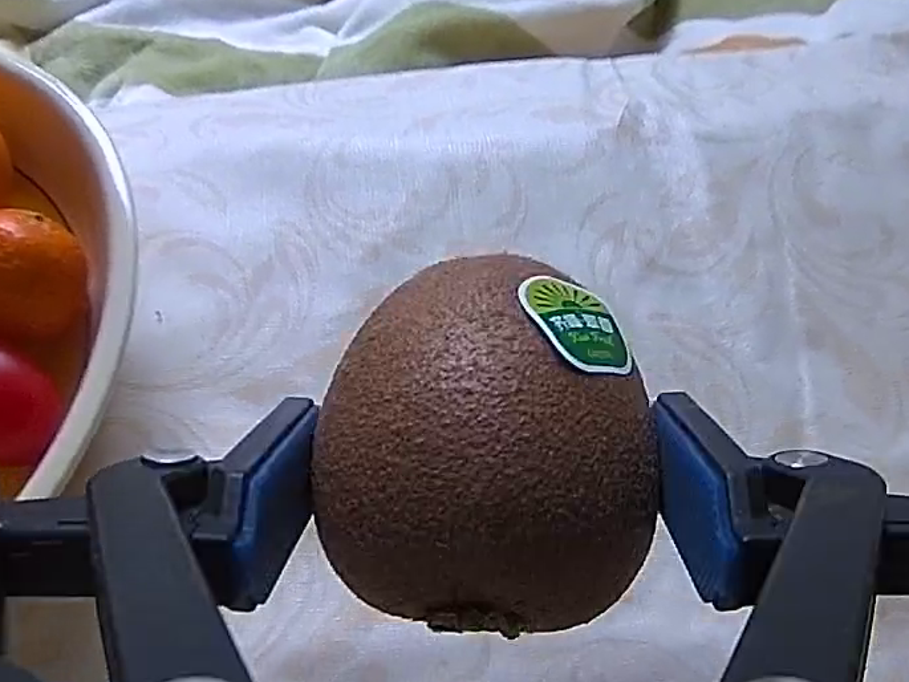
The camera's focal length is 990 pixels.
1. Is the brown kiwi too wide to fit between the fingers when they open to 9.5 cm? (yes/no)
No
2. right or left: where does the green sticker have to go to get to the white bowl seen at x=63, y=149?
Left
3. To move the green sticker seen at x=571, y=317 onto the spot where the brown kiwi seen at x=483, y=479 is, which way and how far in camera left/right, up/down and forward/back? Use cm. No need to be exact.
1 cm to the left / 2 cm down / 2 cm back
4. Is the white bowl seen at x=63, y=149 farther from the camera than the brown kiwi? Answer farther if so, closer if not.
Farther
5. Regarding the picture, is the white bowl seen at x=63, y=149 down or up from the brown kiwi?
Up
